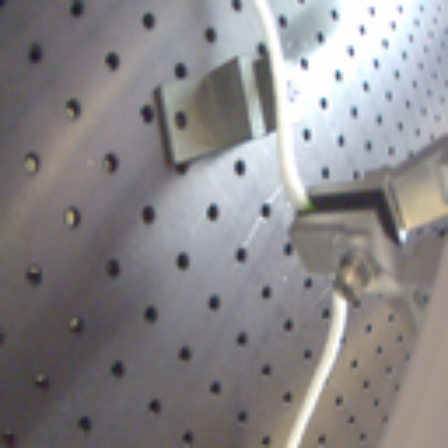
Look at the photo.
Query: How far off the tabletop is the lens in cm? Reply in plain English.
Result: The camera is 15.5cm above the tabletop.
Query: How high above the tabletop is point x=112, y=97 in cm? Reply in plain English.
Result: Measured up from the tabletop, point x=112, y=97 is at 0.0cm.
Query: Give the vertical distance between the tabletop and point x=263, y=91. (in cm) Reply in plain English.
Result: Relative to the tabletop, the height of point x=263, y=91 is 1.9cm.
